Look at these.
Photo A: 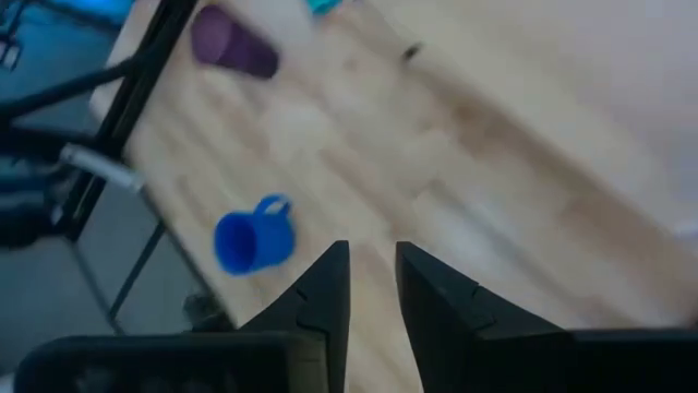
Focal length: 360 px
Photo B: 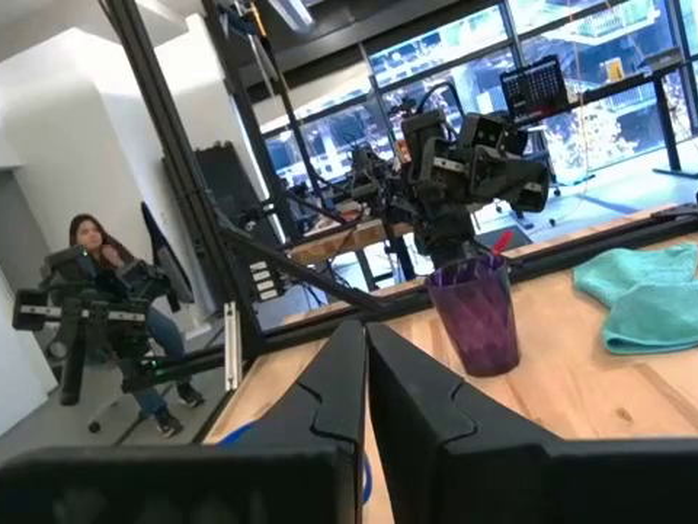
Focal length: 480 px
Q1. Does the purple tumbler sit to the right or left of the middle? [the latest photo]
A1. Right

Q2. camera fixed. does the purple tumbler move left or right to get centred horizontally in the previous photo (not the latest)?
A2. Right

